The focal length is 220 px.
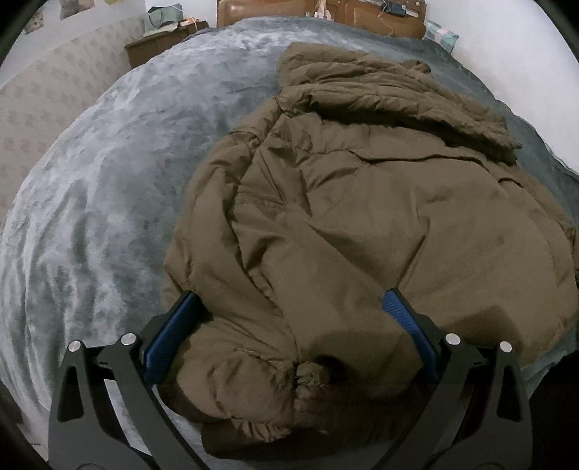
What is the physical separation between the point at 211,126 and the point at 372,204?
227 millimetres

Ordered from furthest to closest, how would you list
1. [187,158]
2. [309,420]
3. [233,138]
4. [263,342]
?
[187,158]
[233,138]
[263,342]
[309,420]

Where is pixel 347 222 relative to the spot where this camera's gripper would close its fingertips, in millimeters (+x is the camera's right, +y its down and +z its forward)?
(34, -44, 1)

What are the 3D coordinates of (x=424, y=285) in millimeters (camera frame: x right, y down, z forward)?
(72, 26, 106)

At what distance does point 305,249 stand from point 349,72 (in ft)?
0.916

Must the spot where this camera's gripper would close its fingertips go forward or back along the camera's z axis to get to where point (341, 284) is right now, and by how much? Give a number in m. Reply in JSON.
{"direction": "back", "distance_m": 0.028}

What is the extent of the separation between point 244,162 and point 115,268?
0.130 meters

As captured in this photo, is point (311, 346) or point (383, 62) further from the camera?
point (383, 62)

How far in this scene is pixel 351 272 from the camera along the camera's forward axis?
0.363 feet

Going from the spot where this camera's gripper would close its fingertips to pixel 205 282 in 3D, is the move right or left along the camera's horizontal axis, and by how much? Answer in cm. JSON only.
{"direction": "left", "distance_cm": 4.2}

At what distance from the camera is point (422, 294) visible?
103 mm

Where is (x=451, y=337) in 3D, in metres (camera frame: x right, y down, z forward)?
(0.060, 0.037, 0.063)

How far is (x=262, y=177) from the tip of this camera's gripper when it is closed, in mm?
78

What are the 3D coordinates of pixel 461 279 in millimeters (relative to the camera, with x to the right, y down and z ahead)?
(96, 23, 99)

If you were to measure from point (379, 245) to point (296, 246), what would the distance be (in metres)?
0.046

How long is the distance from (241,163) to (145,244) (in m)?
0.098

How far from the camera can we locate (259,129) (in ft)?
0.578

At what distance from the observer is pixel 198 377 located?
73 mm

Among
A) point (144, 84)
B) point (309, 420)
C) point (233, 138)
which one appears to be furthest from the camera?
point (144, 84)

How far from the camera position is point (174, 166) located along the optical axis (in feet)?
0.660

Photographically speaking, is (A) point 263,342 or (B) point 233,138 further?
(B) point 233,138

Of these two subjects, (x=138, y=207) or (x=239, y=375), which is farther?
(x=138, y=207)

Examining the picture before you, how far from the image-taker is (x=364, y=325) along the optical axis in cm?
8.7

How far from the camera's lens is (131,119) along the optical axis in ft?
0.868

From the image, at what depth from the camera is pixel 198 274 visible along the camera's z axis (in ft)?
0.341

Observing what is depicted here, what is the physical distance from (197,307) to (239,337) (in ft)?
0.088

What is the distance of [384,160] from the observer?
0.565ft
